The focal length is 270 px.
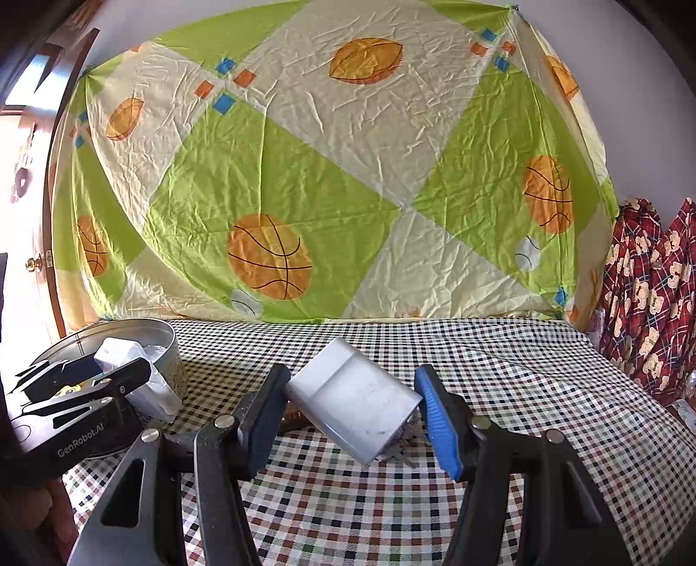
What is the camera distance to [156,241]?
0.443 m

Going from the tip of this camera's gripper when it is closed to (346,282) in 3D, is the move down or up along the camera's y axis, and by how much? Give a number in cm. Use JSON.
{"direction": "up", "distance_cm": 6.7}

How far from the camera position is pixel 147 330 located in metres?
0.344

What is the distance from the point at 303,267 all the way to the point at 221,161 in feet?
0.828

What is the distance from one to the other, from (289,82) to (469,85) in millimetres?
336

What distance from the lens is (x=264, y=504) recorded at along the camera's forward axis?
14.8 centimetres

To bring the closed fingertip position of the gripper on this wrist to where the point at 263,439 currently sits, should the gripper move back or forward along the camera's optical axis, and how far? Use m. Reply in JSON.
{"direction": "back", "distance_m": 0.051}

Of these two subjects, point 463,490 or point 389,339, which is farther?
point 389,339

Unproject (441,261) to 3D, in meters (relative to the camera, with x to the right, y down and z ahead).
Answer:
(0.159, -0.067, 0.451)

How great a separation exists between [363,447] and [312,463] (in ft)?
0.453

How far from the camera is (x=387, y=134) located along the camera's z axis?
0.386 metres

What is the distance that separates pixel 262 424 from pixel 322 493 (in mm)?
134

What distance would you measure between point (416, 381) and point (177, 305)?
1.851 feet

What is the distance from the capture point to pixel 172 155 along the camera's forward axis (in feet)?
1.252

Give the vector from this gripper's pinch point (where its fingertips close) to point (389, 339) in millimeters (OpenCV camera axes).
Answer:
(61, 28, 301)

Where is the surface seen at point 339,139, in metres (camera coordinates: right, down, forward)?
(-0.019, -0.267, 0.389)

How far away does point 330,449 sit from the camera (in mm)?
211

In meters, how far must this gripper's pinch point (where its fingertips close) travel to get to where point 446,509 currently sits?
0.133

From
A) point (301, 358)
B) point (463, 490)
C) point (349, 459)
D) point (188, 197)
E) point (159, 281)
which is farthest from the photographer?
point (159, 281)

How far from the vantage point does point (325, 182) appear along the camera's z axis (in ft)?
1.348

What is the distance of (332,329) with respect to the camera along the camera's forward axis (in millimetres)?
482

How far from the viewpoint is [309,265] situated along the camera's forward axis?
457 millimetres

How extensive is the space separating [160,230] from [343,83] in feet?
1.482

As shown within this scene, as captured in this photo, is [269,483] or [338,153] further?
[338,153]

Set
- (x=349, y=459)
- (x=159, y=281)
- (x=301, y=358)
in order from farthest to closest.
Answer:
(x=159, y=281), (x=301, y=358), (x=349, y=459)

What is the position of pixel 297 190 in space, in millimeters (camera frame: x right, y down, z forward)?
(-90, -182, 414)

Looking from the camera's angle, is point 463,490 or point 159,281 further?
point 159,281
